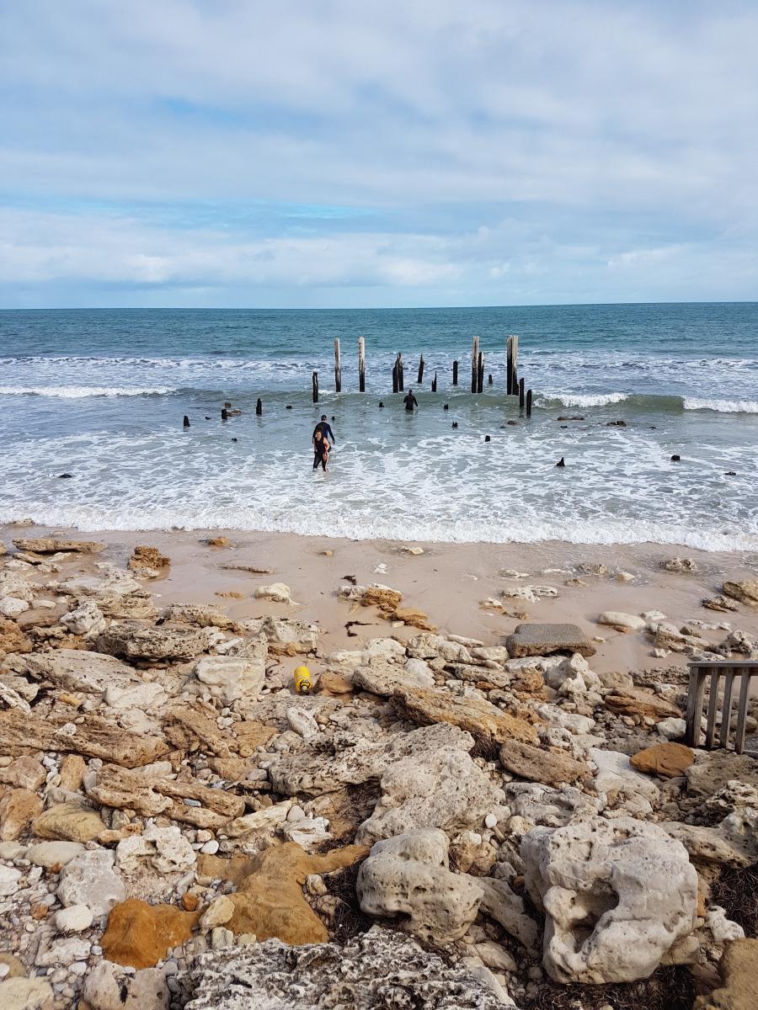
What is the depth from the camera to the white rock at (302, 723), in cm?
572.3
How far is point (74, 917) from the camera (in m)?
3.52
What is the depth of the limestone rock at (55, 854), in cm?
402.7
